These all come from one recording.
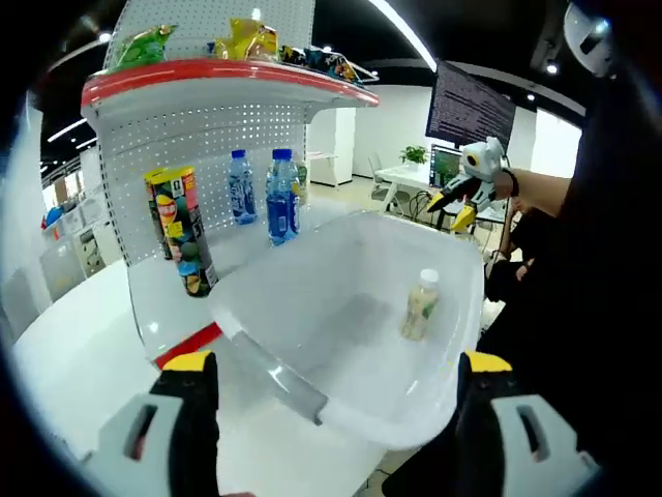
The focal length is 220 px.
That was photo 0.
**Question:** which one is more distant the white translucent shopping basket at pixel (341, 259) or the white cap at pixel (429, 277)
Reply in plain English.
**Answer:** It's the white translucent shopping basket.

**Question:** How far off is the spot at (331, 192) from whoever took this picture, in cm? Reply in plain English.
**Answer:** About 416.3 cm.

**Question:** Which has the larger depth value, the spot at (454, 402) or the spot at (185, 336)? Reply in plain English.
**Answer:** That would be the spot at (185, 336).

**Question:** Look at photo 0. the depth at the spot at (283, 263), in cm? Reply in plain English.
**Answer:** About 35.5 cm.

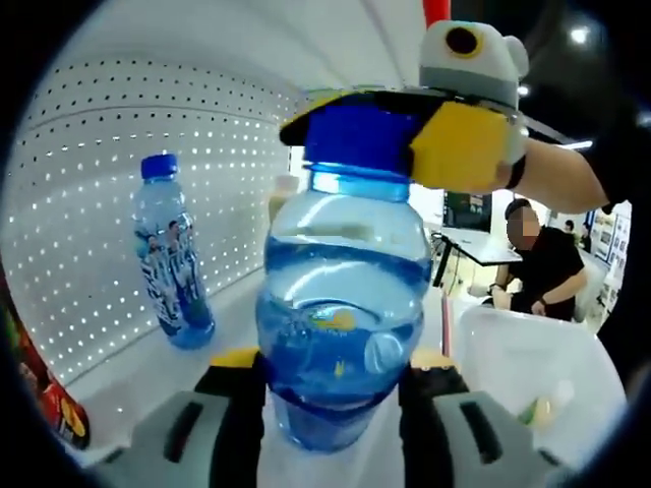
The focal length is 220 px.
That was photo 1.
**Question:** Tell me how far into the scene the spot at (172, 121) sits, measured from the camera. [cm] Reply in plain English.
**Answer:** That's 18.1 cm.

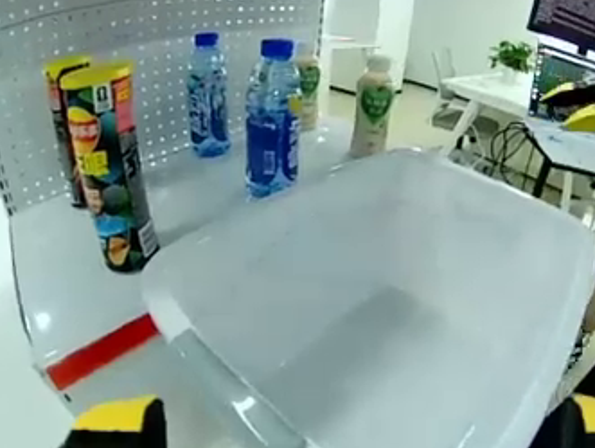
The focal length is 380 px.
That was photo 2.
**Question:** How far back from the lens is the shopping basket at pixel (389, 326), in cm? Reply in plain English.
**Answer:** Estimated at 53.2 cm.

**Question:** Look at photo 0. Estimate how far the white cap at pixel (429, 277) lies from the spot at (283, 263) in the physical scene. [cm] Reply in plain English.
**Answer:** approx 26.7 cm

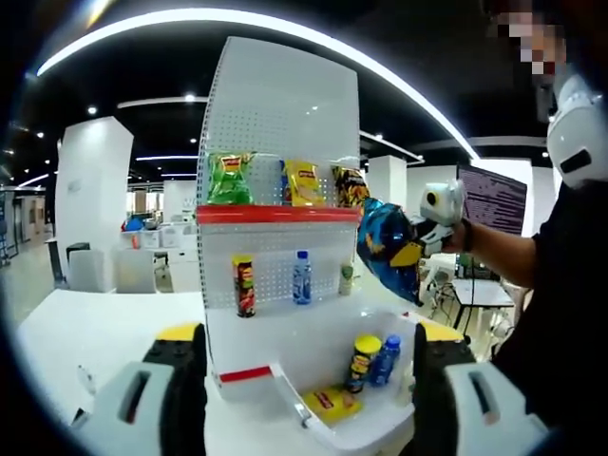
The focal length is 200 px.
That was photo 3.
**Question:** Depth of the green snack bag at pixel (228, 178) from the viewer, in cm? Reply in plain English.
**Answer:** About 43.6 cm from the camera.

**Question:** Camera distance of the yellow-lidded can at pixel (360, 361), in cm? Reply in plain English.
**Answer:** It's roughly 42.5 cm from the lens.

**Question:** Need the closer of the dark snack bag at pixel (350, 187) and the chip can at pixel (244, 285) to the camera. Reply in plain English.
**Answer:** That would be the chip can.

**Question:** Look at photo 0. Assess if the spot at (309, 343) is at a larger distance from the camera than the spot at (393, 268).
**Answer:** No

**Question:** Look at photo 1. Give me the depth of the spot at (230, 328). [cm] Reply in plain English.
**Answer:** Around 23.9 cm.

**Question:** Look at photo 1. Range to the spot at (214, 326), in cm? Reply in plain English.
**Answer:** It's roughly 21.7 cm from the lens.

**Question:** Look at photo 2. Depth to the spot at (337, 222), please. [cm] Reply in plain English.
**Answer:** About 46.8 cm.

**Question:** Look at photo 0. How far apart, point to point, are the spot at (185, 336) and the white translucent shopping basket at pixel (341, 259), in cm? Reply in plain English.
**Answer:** About 35.2 cm.

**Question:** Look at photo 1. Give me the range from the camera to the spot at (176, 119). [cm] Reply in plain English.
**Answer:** It's roughly 18.6 cm from the lens.

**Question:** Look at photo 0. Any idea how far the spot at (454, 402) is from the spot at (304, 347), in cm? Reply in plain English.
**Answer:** Roughly 34.6 cm.

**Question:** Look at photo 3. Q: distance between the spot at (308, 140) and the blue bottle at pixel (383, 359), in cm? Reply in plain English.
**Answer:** Best guess: 83.5 cm.

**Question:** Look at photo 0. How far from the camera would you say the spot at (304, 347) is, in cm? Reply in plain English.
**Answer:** It's about 42.6 cm away.

